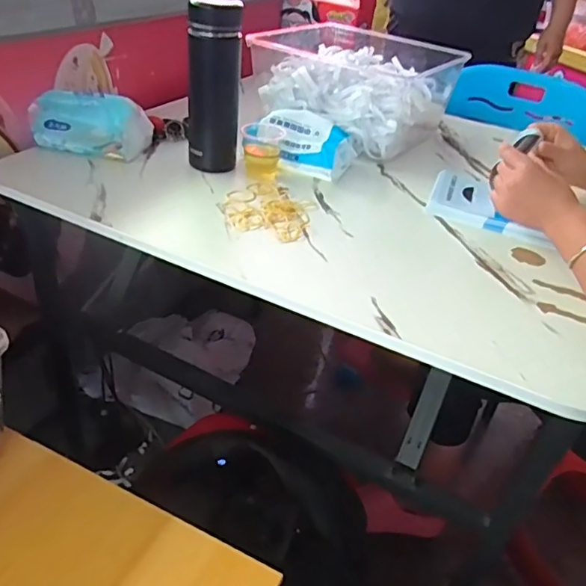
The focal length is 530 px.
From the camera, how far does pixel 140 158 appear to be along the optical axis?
0.790 metres

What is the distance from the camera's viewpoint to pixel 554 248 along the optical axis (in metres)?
0.656

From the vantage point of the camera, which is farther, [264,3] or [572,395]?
[264,3]

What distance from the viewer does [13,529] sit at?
0.484 metres

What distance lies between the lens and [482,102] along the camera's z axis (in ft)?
4.223

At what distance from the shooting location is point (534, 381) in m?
0.473

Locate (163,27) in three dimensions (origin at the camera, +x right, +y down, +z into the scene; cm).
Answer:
(-23.6, -48.3, 96.4)

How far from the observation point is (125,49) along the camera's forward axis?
92.8 cm

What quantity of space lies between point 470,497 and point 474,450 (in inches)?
5.05

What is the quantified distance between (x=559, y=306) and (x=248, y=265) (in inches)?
13.47

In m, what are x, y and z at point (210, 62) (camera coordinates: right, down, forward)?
(-0.108, -0.302, 0.694)

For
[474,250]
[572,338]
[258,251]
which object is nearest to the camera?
[572,338]

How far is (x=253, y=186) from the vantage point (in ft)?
2.447

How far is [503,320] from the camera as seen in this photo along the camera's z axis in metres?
0.544

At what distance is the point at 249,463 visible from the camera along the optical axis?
651 mm

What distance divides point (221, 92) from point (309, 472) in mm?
665

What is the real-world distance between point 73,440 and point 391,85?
0.893 meters

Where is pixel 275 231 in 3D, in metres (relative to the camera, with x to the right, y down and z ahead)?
(-0.021, -0.075, 0.641)

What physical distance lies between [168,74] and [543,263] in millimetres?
745

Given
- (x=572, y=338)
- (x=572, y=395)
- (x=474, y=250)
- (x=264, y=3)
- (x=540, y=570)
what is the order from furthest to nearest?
1. (x=264, y=3)
2. (x=540, y=570)
3. (x=474, y=250)
4. (x=572, y=338)
5. (x=572, y=395)

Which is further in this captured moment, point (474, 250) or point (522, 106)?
point (522, 106)

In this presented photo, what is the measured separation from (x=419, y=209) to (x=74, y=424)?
760 millimetres

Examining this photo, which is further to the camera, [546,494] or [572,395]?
[546,494]
